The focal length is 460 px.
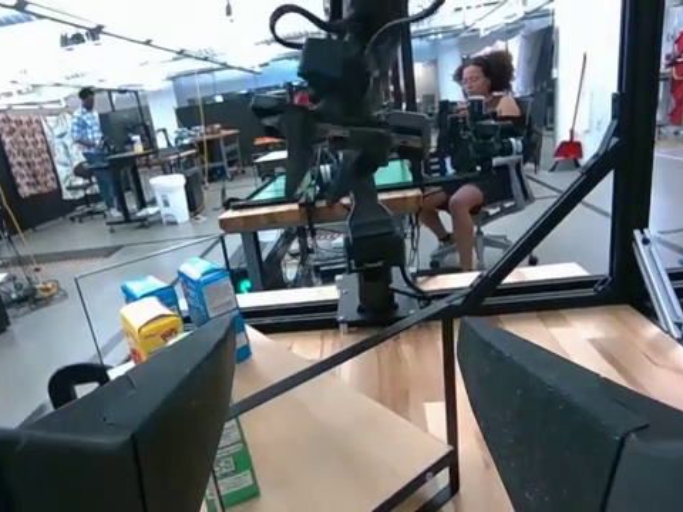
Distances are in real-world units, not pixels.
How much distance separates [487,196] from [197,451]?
2039 mm

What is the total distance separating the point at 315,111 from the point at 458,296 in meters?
0.40

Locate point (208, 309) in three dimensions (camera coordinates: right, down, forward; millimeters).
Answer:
(-158, 63, 537)

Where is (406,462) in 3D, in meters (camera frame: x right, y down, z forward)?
(0.053, 0.172, 0.385)

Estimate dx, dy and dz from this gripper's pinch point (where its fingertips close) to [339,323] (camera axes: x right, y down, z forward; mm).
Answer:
(-7, 86, 616)

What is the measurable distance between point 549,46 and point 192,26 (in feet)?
11.65

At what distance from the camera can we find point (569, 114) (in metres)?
4.85

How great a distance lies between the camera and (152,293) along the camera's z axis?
0.49m

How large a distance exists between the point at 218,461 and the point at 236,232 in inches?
56.98

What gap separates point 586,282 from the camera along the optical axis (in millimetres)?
739

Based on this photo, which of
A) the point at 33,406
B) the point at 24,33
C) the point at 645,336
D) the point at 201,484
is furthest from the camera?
the point at 24,33

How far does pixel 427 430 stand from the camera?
19.18 inches

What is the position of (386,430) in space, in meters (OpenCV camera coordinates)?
(0.041, 0.161, 0.427)

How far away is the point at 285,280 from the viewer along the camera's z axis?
225.2 centimetres

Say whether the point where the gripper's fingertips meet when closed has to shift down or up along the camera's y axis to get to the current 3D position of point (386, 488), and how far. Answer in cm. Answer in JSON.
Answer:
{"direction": "down", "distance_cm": 16.2}

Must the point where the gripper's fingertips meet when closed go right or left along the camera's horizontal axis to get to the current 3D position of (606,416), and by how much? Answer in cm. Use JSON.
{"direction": "right", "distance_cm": 3.4}

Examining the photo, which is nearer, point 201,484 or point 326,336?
point 201,484

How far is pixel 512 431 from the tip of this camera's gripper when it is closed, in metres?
0.04

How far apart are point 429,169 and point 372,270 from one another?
4.838ft

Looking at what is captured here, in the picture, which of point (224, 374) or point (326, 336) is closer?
point (224, 374)

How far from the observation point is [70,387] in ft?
1.98

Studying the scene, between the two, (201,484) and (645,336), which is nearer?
(201,484)

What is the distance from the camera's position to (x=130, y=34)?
14.828ft

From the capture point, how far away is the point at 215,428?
88 mm

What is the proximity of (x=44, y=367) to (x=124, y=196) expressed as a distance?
297.0cm

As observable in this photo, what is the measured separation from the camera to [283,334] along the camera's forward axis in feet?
2.40

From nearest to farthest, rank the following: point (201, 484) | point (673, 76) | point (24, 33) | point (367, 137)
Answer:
point (201, 484), point (367, 137), point (24, 33), point (673, 76)
